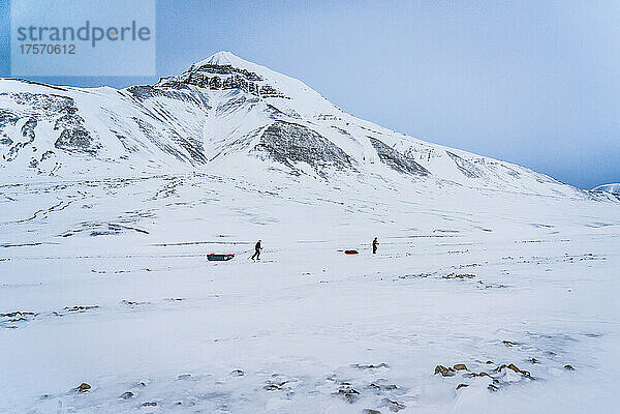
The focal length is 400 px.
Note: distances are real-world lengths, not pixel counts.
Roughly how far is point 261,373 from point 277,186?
6335 centimetres

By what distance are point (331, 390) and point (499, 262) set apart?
17.3 meters

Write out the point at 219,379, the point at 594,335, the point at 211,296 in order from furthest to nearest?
the point at 211,296 → the point at 594,335 → the point at 219,379

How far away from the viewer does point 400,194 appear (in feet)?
254

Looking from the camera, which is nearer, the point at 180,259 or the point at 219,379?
the point at 219,379

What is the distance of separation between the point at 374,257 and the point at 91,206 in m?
34.4

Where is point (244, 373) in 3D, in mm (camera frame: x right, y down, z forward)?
(-950, 2402, 5750)

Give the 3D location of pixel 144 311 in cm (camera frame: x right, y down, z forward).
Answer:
(-415, 260, 993)

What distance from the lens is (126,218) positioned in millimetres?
39719

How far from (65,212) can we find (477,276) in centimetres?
4125

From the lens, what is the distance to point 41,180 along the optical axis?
57.0 meters

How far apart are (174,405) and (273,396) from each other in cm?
120

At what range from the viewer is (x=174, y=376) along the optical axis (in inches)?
223

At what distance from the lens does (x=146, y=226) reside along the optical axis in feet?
123

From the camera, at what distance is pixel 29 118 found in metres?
79.6

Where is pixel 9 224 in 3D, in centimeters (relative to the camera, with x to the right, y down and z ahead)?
(-2699, 153, 3569)

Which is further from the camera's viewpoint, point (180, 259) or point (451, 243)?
point (451, 243)

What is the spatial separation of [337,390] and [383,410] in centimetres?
74

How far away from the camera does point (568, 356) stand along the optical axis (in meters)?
6.02

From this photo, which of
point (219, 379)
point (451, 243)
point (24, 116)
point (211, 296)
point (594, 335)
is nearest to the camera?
point (219, 379)

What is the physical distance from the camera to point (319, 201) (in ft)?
197

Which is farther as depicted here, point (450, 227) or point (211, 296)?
point (450, 227)

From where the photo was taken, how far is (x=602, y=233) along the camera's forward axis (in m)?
45.6
